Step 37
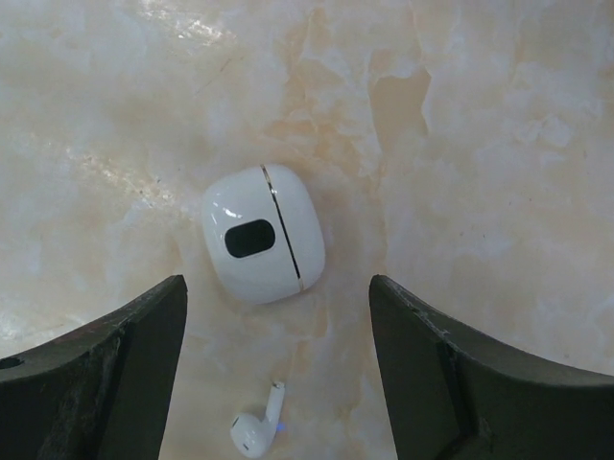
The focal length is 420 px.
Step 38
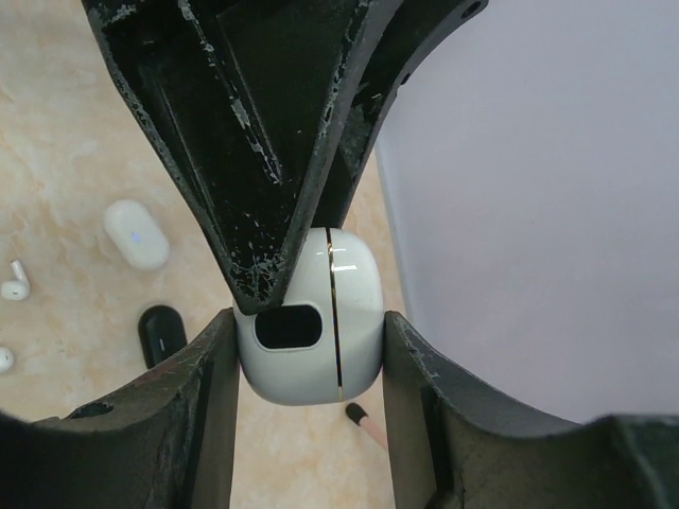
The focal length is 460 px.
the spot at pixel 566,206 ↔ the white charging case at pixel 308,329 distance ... 0.493 metres.
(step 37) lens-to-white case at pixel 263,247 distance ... 0.156 metres.
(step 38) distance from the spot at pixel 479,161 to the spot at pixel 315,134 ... 0.533 metres.
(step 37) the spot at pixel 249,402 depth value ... 0.177 metres.
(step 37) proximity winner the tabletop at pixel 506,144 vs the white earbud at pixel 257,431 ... The white earbud.
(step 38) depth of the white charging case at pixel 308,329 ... 0.128 metres.
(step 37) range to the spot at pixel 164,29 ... 0.175 metres.
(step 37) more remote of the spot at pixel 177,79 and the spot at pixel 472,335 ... The spot at pixel 177,79.
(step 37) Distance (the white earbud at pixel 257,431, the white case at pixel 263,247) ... 0.078 metres.
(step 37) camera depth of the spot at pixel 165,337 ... 0.120 metres.
